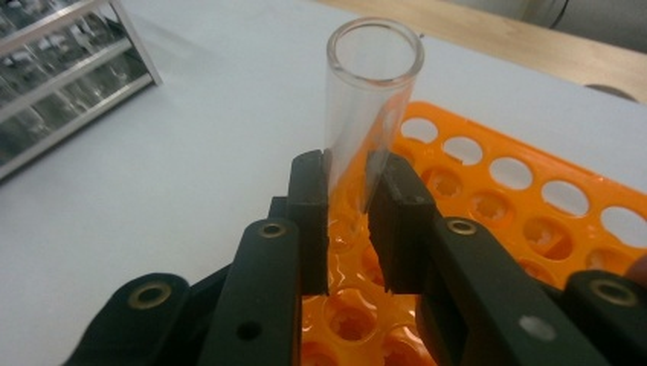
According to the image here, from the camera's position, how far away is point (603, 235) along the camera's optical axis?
0.12 meters

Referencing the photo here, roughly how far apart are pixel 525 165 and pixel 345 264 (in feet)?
0.31

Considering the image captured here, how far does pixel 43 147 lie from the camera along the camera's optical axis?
8.67 inches

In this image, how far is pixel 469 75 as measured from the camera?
25.3 centimetres

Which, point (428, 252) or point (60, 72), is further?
point (60, 72)

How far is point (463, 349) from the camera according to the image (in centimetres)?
6.3

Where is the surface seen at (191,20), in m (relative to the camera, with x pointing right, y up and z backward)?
(-0.127, 0.156, -0.318)

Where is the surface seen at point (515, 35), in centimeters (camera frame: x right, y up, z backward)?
(18.3, 14.0, -31.4)

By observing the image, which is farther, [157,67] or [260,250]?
[157,67]

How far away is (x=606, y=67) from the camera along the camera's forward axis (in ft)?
0.92

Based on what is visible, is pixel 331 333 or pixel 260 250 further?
pixel 331 333

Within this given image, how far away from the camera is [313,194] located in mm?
78

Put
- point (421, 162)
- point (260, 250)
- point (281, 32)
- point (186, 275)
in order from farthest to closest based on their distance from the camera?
point (281, 32) → point (186, 275) → point (421, 162) → point (260, 250)

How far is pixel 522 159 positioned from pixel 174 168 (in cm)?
19.9

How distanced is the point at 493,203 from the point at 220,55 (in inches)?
9.67

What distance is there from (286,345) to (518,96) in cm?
25.5

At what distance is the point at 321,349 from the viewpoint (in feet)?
0.36

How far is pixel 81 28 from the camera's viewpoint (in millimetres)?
219

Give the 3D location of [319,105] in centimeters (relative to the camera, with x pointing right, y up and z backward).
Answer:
(-0.2, 5.6, -24.3)

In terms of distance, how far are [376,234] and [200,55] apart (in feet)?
0.85

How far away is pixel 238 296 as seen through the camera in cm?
5.5

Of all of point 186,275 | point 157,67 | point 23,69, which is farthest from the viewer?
point 157,67

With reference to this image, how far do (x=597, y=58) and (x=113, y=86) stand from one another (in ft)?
1.31
